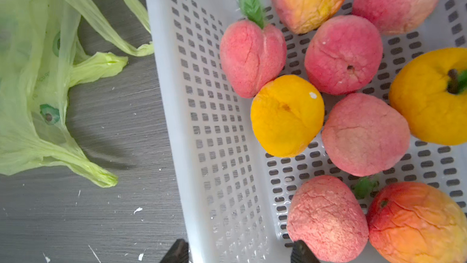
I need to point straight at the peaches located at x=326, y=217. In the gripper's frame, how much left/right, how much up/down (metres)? right by 0.062; down by 0.037
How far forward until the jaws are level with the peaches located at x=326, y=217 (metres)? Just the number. 0.052
